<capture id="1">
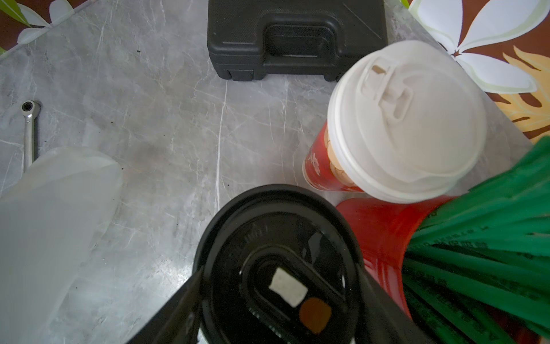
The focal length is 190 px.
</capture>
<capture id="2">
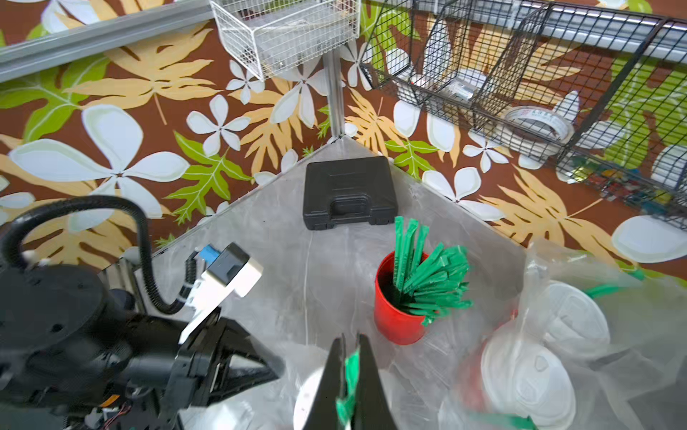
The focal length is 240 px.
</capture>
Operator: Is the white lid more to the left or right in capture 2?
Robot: Right
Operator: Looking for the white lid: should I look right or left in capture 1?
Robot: Right
